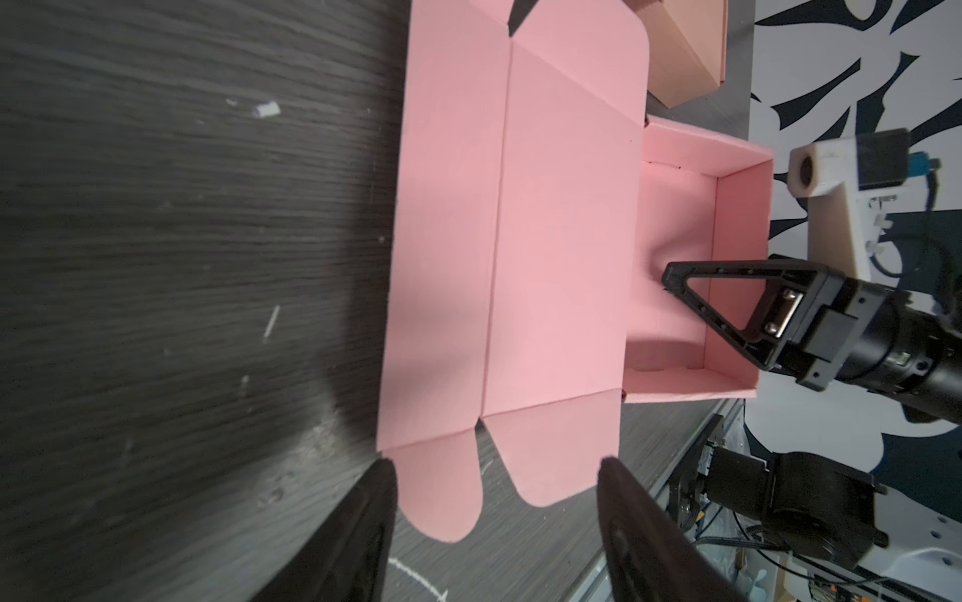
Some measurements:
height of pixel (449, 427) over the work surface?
approx. 21 mm
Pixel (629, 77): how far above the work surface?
approx. 37 mm
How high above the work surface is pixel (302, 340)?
approx. 0 mm
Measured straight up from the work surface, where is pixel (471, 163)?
approx. 21 mm
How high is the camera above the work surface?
approx. 118 mm
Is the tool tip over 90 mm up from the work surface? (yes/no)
no
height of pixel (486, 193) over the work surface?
approx. 22 mm
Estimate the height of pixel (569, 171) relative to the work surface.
approx. 29 mm
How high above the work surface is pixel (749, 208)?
approx. 69 mm
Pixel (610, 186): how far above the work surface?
approx. 34 mm
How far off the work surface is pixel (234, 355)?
approx. 0 mm
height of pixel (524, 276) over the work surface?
approx. 25 mm
